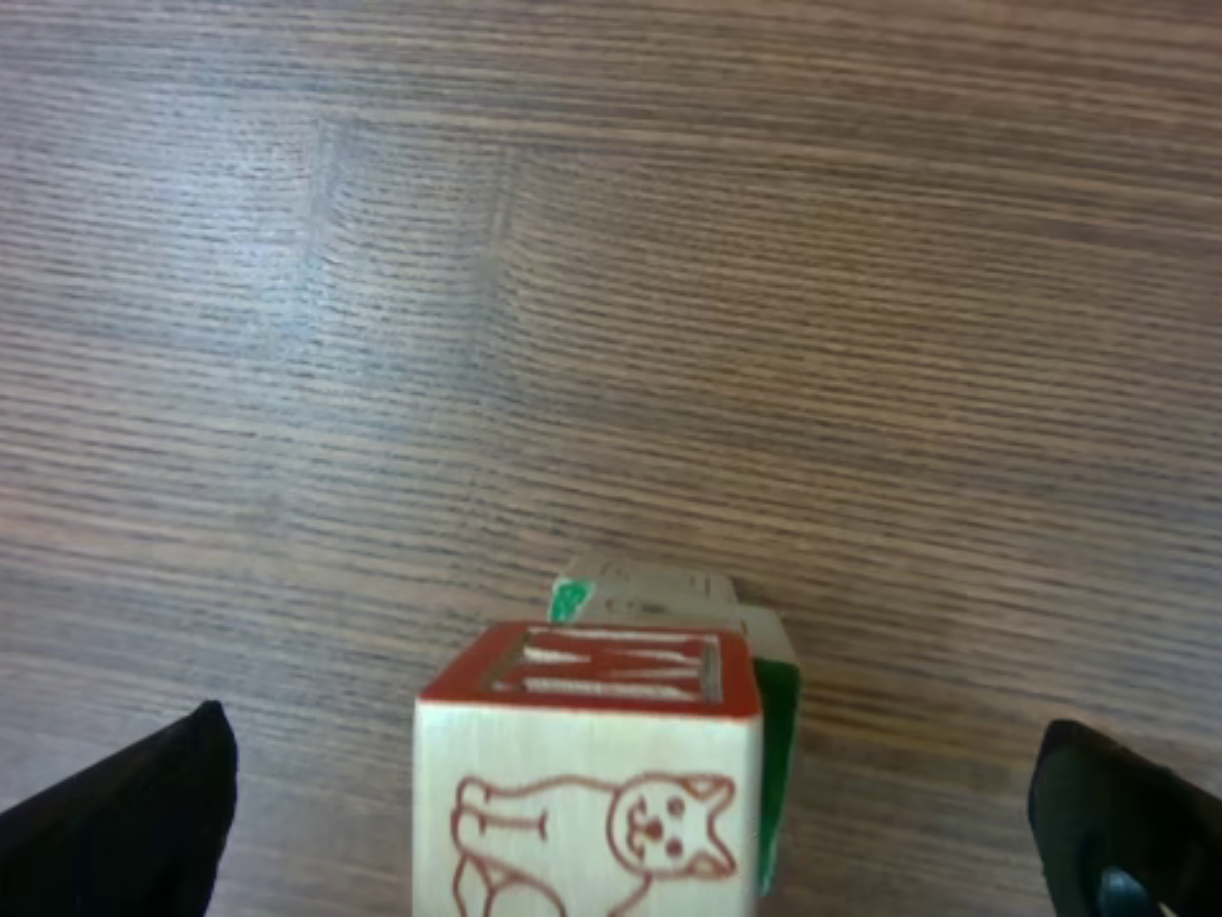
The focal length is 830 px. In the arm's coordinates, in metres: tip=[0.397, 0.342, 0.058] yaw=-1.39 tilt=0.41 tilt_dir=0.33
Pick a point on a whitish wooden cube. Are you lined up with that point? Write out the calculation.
Whitish wooden cube: at (586, 724)
Going straight down, the gripper lands at: (632, 759)
Error right in the image ~ -0.002 m
Error up in the image ~ 0.011 m
Image right, in the arm's axes = (cos(yaw), sin(yaw)) = (cos(-1.39), sin(-1.39)) = (0.180, -0.984)
Image up, in the arm's axes = (-sin(yaw), cos(yaw)) = (0.984, 0.180)
Move = error right * image right + error up * image up = -0.002 * (0.180, -0.984) + 0.011 * (0.984, 0.180) = (0.010, 0.004) m
Goal = tip + move = (0.397, 0.342) + (0.010, 0.004) = (0.407, 0.346) m
Length of the move = sqrt(0.010**2 + 0.004**2) = 0.011 m
Lined up (within 0.02 m)? 0.011 < 0.02, so yes
